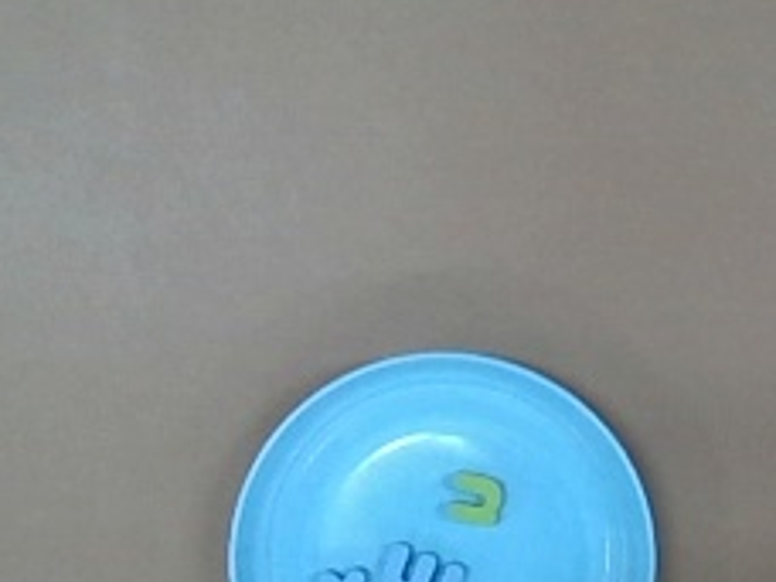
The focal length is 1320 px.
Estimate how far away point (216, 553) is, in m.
0.64
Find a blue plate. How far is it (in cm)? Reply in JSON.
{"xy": [444, 553], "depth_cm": 64.1}
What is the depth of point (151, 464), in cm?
63.4
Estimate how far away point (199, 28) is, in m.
0.62
